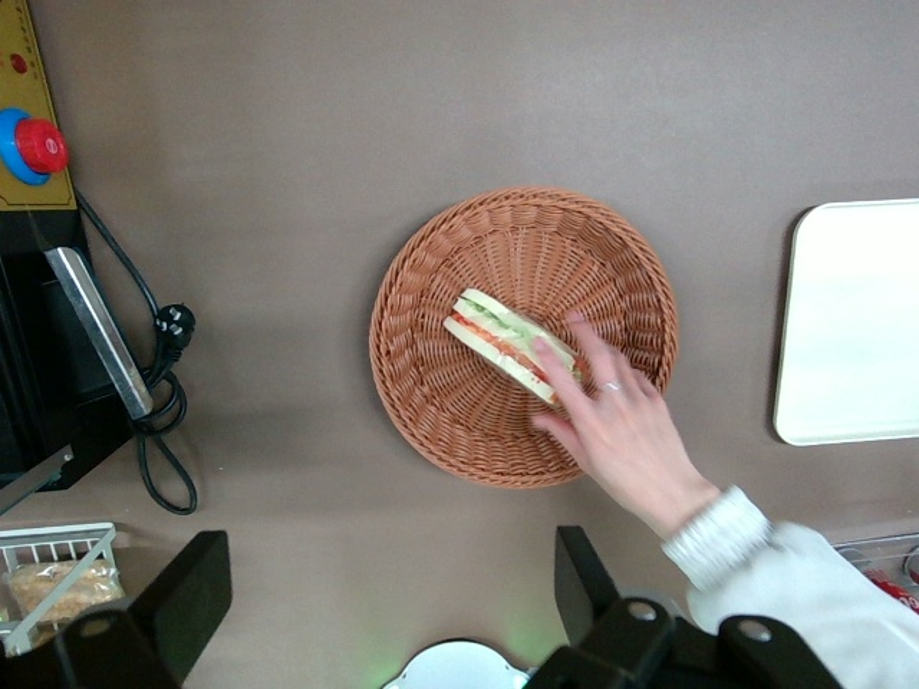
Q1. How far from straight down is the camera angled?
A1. Approx. 15°.

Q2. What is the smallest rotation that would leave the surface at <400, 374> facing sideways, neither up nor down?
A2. Approx. 30°.

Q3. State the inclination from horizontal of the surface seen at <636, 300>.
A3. Approx. 58°.

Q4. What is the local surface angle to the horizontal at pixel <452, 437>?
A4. Approx. 59°.

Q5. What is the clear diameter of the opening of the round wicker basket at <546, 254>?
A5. Approx. 0.270 m.

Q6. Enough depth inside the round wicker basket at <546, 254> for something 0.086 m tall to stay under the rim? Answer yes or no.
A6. No.

